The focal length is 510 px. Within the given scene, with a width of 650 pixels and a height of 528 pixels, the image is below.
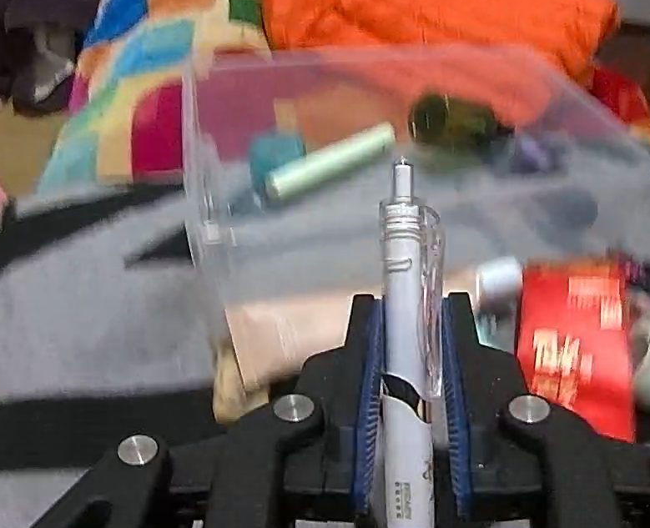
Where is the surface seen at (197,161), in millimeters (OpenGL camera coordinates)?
(-60, 46, -230)

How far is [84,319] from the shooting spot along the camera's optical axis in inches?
9.81

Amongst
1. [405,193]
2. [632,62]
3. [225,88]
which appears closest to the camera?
[405,193]

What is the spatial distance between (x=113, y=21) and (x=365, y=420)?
0.817m

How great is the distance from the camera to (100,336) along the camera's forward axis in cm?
24.2

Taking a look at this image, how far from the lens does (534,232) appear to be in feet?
0.832

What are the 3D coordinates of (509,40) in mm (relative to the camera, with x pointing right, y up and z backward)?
(221, 270, -551)

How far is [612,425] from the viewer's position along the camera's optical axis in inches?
7.32

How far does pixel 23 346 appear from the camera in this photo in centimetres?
23.5

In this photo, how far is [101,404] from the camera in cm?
21.6

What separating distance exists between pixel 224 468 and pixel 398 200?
0.261 feet

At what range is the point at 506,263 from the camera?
0.825ft

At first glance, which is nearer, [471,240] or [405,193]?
[405,193]

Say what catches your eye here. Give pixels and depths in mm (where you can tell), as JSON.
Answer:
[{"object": "teal tape roll", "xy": [271, 152], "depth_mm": 329}, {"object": "green bottle", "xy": [456, 123], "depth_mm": 344}, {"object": "pale green tube", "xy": [330, 164], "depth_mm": 330}, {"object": "clear plastic bin", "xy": [213, 177]}, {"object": "red packet", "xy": [573, 352], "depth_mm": 212}, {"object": "white pen", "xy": [409, 335], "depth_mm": 109}]

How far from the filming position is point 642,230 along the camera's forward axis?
12.47 inches

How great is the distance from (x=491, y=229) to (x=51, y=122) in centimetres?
83.6

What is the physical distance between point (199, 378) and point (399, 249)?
15.0 cm

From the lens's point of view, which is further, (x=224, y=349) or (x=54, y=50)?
(x=54, y=50)
